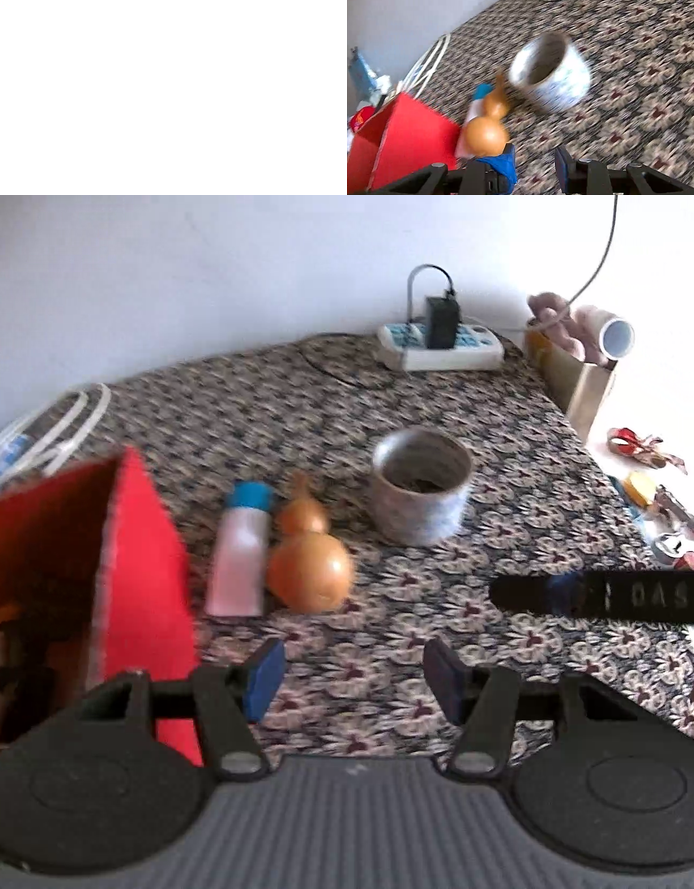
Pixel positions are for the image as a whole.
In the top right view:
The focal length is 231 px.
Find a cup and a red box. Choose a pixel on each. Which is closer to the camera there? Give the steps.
Cup: at (552, 75), depth ≈ 23.3 cm
Red box: at (404, 139), depth ≈ 27.4 cm
Comparison: 23.3 < 27.4
Closer to the camera: cup
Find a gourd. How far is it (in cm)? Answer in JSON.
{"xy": [487, 127], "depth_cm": 26.8}
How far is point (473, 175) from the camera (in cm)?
7.8
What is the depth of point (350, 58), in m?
0.84
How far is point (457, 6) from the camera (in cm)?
64.1
